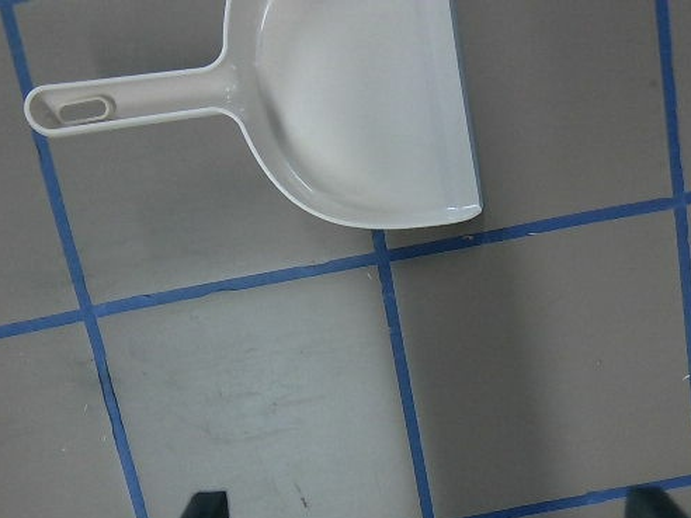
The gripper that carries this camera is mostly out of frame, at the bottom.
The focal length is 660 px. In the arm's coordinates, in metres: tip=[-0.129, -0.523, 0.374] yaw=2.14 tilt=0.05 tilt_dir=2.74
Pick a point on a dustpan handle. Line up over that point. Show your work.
Dustpan handle: pixel (69, 108)
Spot straight below the gripper: (385, 301)
Error right in the picture: about -0.203 m
Error up in the picture: about 0.139 m
Picture right, in the arm's axes = (cos(yaw), sin(yaw)) = (cos(2.14), sin(2.14)) = (-0.539, 0.842)
Picture up, in the arm's axes = (-sin(yaw), cos(yaw)) = (-0.842, -0.539)
Move = error right * picture right + error up * picture up = -0.203 * (-0.539, 0.842) + 0.139 * (-0.842, -0.539) = (-0.008, -0.246) m
Target = tip + move = (-0.129, -0.523) + (-0.008, -0.246) = (-0.137, -0.769) m
Length of the move = sqrt((-0.008)^2 + (-0.246)^2) = 0.246 m
Lined up to begin with (within 0.02 m)? 0.246 >= 0.02, so no
